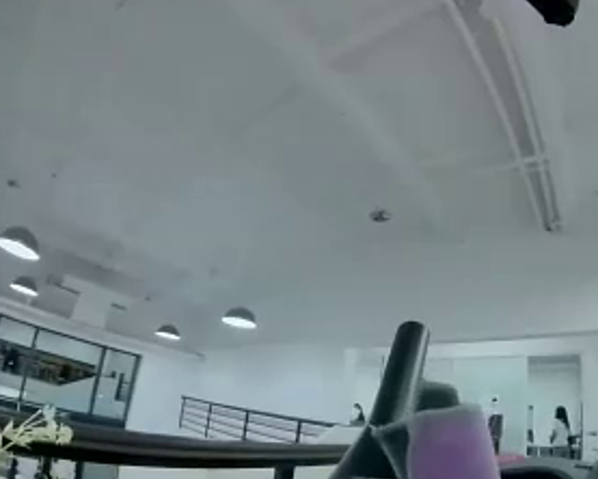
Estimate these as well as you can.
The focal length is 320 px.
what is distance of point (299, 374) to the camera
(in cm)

approx. 492 centimeters

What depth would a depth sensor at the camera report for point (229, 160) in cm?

approx. 367 centimeters

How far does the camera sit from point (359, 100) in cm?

approx. 270 centimeters

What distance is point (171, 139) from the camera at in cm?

approx. 348 centimeters

